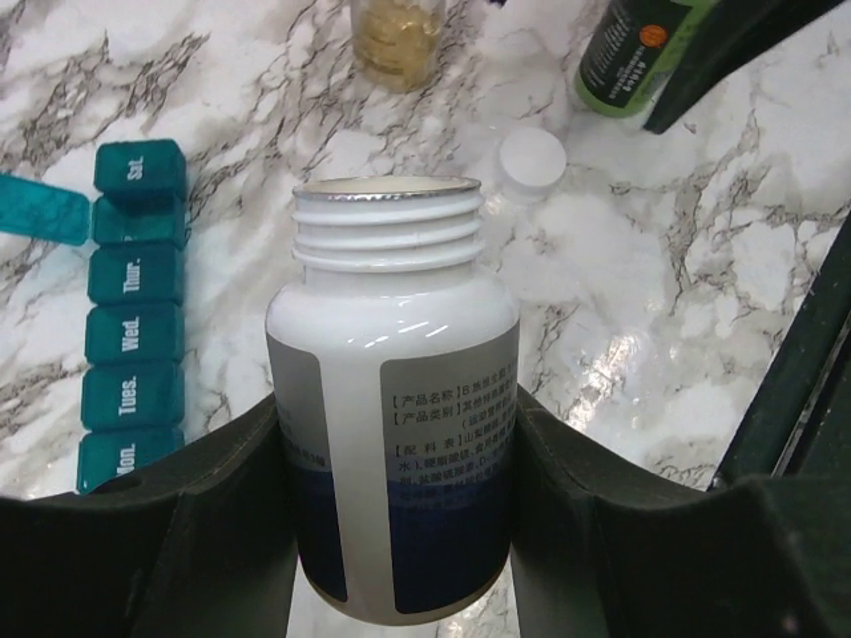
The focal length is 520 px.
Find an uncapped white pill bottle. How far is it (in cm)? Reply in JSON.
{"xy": [392, 332], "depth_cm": 8.2}
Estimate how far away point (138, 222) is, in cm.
25.7
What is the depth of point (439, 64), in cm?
31.8
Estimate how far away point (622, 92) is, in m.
0.298
